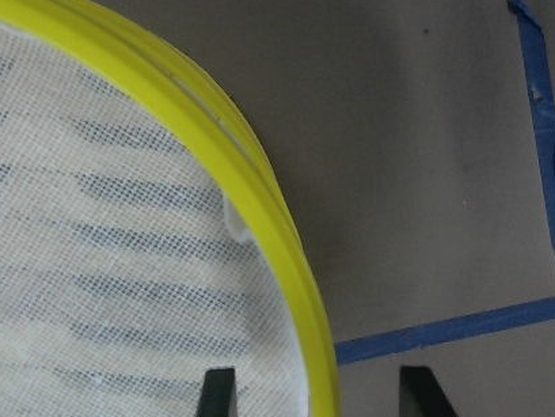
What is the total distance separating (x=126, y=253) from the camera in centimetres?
17.1

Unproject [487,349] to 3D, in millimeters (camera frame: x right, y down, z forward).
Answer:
(92, 62, 281)

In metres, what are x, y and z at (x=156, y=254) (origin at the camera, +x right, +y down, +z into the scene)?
(-0.033, 0.012, 0.171)

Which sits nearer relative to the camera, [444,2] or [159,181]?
[159,181]

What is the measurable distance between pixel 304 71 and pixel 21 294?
0.14 m

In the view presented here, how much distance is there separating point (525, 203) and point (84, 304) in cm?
18.7

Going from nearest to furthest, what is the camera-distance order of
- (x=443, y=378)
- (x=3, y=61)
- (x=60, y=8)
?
(x=60, y=8)
(x=3, y=61)
(x=443, y=378)

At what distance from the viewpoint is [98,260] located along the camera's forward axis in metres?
0.17

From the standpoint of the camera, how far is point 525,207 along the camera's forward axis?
27.0 centimetres

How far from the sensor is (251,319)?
17.4 centimetres

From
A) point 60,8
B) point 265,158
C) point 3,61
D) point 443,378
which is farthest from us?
point 443,378

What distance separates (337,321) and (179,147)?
139 millimetres

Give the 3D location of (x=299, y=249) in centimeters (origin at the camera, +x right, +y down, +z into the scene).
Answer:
(0.5, 0.9, 13.9)

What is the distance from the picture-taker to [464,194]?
0.27 meters

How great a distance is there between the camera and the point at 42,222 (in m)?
0.17

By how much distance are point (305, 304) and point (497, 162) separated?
0.16 metres

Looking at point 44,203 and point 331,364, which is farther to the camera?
point 44,203

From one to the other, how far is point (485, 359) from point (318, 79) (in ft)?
0.47

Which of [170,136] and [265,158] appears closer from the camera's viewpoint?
[170,136]

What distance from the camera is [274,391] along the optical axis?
17.7cm

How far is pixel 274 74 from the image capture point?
0.834 ft

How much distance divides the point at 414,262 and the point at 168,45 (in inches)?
5.35

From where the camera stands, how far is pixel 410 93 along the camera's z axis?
25.8 cm
